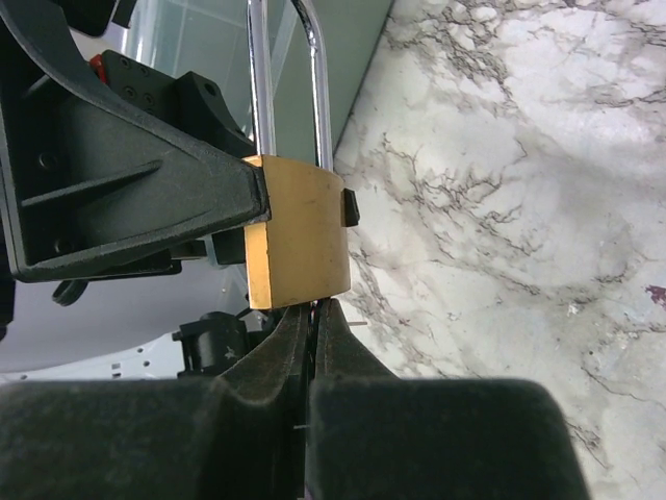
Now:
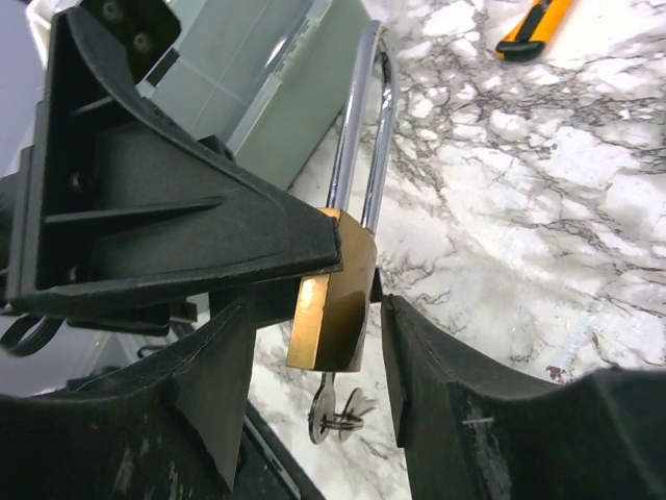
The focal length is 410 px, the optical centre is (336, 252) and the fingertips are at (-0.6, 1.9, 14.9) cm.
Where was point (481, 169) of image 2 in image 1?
[553, 41]
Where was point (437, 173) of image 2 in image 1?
[499, 61]
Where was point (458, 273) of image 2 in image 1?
[530, 181]
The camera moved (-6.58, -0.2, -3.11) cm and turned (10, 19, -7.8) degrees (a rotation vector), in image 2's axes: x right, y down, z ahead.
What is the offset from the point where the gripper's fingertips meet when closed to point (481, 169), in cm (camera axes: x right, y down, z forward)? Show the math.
In image 1: (553, 41)
Lens distortion: small
Without the rotation = (553, 41) rotated by (-10, -19, 7.8) degrees = (410, 160)
Disparity in x = 410 - 481 = -71 px
Pixels from centre = 410 - 336 = 74 px
Depth = (focal length · move right - pixels from centre · move ahead) / disparity = (410 · (-6.58) - 74 · (-3.11)) / (-71) = (-2697.8 - (-230.14)) / (-71) = -2467.66 / (-71) = 34.8 cm
Right of the camera ≈ 12.4 cm
Down from the camera ≈ -7.2 cm
From the fingertips = (right, down, depth) - fingertips = (12.4, -7.2, 34.8) - (-0.6, 1.9, 14.9) = (13.0, -9.1, 19.9) cm
If I closed now, would that point be between the fingertips? no
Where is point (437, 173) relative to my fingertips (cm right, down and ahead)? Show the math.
In image 1: (499, 61)
Lens distortion: small
Without the rotation = (499, 61) rotated by (-10, -19, 7.8) degrees = (367, 165)
Disparity in x = 367 - 437 = -70 px
Pixels from centre = 367 - 336 = 31 px
Depth = (focal length · move right - pixels from centre · move ahead) / disparity = (410 · (-6.58) - 31 · (-3.11)) / (-70) = (-2697.8 - (-96.41)) / (-70) = -2601.39 / (-70) = 37.2 cm
Right of the camera = (x - centre x) · depth / focal length = (437 - 336) · 37.2 / 410 = 9.2 cm
Down from the camera = (y - centre y) · depth / focal length = (173 - 252) · 37.2 / 410 = -7.2 cm
From the fingertips = (right, down, depth) - fingertips = (9.2, -7.2, 37.2) - (-0.6, 1.9, 14.9) = (9.8, -9.1, 22.3) cm
If I closed now, would that point be between the fingertips? no
